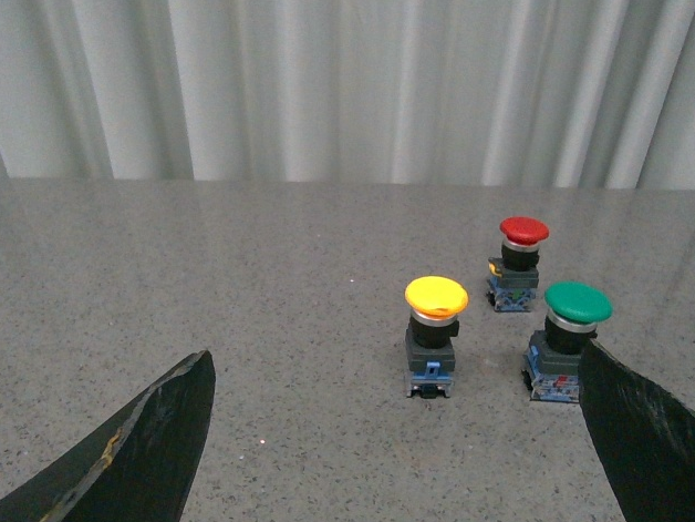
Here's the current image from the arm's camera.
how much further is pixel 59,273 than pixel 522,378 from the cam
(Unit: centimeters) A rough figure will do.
12
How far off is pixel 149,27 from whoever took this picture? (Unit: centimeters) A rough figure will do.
61
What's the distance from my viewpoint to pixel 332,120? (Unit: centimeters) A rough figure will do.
65
